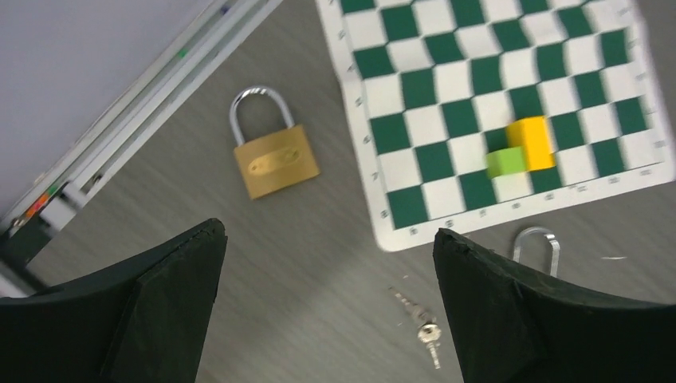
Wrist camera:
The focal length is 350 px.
**If the arm on the image's left takes whichever of the two is further left, which does it take, the key at (430, 331) or the padlock?**
the padlock

**Is the list [the padlock, the key at (430, 331)] already sorted by image x from largest to smallest, with x growing rightward?**
no

